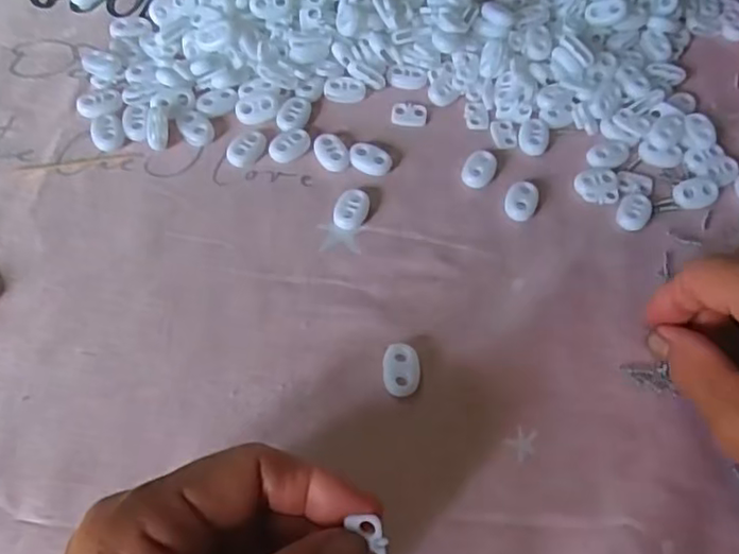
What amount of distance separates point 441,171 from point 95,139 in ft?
0.569

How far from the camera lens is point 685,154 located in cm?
35.1

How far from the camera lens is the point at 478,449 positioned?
0.272 metres

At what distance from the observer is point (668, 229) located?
0.329 metres

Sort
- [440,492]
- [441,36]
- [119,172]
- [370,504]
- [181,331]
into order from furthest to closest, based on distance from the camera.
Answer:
[441,36] → [119,172] → [181,331] → [440,492] → [370,504]

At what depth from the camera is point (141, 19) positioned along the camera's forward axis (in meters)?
0.376

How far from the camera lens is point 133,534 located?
0.607 feet

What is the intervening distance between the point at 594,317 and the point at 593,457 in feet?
0.211

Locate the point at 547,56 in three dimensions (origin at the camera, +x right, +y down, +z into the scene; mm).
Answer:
(96, -119, 364)

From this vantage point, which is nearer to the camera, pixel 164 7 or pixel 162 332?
pixel 162 332

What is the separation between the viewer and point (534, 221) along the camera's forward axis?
329mm

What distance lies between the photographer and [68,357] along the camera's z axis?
0.279 m

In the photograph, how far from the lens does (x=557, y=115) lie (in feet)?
1.173

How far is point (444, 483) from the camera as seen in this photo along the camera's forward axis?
26.4 centimetres

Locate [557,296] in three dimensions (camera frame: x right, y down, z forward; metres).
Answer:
(0.086, 0.009, 0.307)

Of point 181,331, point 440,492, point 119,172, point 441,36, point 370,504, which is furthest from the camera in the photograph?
point 441,36

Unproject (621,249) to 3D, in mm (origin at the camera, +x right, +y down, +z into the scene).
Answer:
(120, -13, 321)

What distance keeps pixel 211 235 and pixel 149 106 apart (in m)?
0.084

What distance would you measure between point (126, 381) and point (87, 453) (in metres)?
0.031

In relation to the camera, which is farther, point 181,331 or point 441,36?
point 441,36

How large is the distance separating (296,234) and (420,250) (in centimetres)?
5.9

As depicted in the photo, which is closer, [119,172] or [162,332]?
[162,332]

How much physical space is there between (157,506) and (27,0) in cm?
32.6
